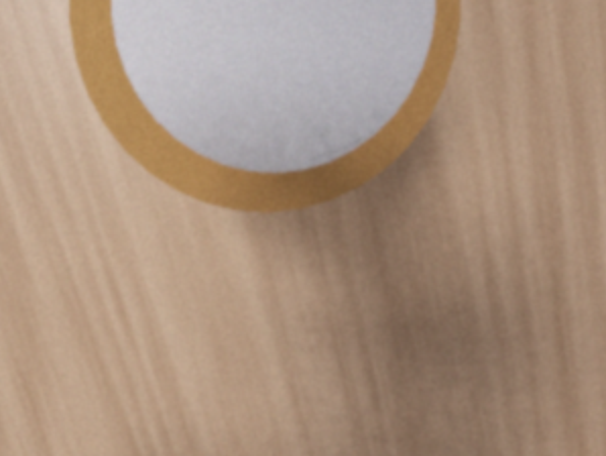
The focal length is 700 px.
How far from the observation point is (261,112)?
6.8 centimetres

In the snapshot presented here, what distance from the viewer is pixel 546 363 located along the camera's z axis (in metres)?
0.208

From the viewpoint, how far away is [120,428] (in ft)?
0.669

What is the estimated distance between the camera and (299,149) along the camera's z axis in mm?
70

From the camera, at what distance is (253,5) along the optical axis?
66 mm

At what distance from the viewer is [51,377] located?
198 millimetres

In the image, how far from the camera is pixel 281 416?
20.7 centimetres

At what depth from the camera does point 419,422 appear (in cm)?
21.0

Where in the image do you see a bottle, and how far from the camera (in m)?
(265,5), 0.066 m
